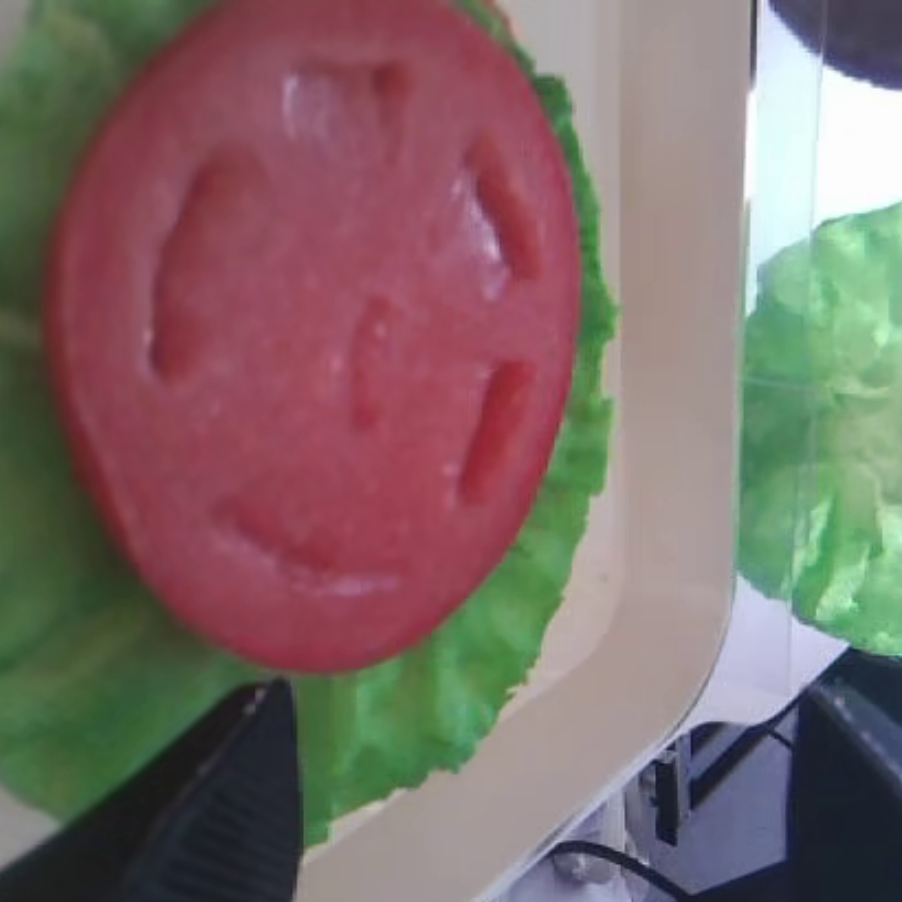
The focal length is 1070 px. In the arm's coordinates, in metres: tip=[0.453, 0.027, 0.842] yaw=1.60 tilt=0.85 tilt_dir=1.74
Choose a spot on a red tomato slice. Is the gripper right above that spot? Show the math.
Red tomato slice: pixel (313, 273)
Where the gripper would land: (390, 663)
Gap right in the picture ≈ -0.010 m
Gap up in the picture ≈ 0.050 m
Picture right, in the arm's axes = (cos(yaw), sin(yaw)) = (cos(1.60), sin(1.60)) = (-0.029, 1.000)
Picture up, in the arm's axes = (-sin(yaw), cos(yaw)) = (-1.000, -0.029)
Move = gap right * picture right + gap up * picture up = -0.010 * (-0.029, 1.000) + 0.050 * (-1.000, -0.029) = (-0.050, -0.011) m
Target = tip + move = (0.453, 0.027) + (-0.050, -0.011) = (0.403, 0.016) m
Distance to move = sqrt((-0.050)^2 + (-0.011)^2) = 0.051 m
Lined up (within 0.02 m)? 0.051 >= 0.02, so no
